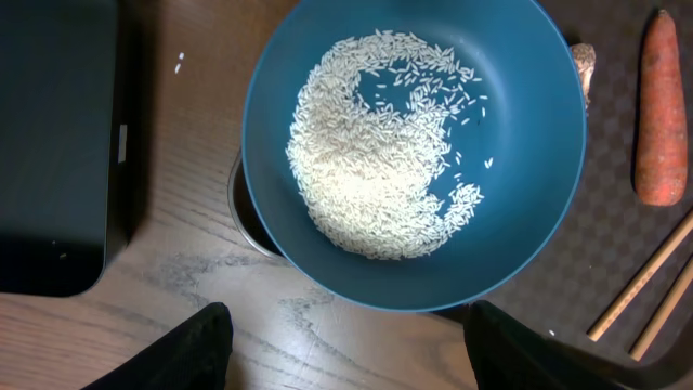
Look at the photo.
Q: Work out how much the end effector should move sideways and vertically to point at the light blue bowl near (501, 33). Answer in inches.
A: You'd go 3.7 inches right and 2.6 inches up.
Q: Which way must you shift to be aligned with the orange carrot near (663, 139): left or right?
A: The answer is right.
